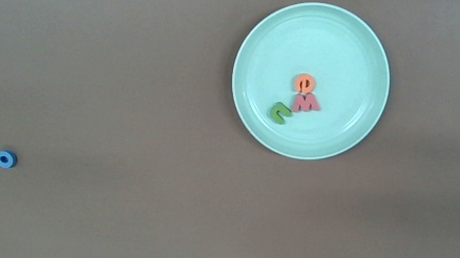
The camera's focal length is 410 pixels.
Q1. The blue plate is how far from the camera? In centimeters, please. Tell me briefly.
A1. Around 51.9 centimeters.

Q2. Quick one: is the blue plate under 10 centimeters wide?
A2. No

